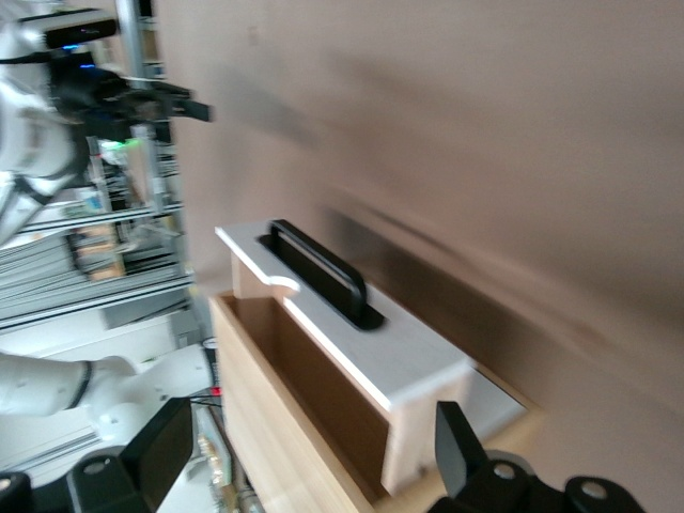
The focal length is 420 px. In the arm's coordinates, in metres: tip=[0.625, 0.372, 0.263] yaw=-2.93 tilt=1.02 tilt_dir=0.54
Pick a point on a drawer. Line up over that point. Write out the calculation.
Drawer: at (353, 342)
Spot straight below the gripper: (627, 262)
Error right in the picture ≈ -0.093 m
Error up in the picture ≈ -0.052 m
Picture right, in the arm's axes = (cos(yaw), sin(yaw)) = (cos(-2.93), sin(-2.93)) = (-0.978, -0.210)
Picture up, in the arm's axes = (-sin(yaw), cos(yaw)) = (0.210, -0.978)
Move = error right × picture right + error up × picture up = -0.093 × (-0.978, -0.210) + (-0.052) × (0.210, -0.978) = (0.080, 0.070) m
Target = tip + move = (0.625, 0.372) + (0.080, 0.070) = (0.705, 0.442) m
Distance to move = √(0.080² + 0.070²) = 0.106 m
Lined up before moving (within 0.02 m)? 0.106 ≥ 0.02, so no
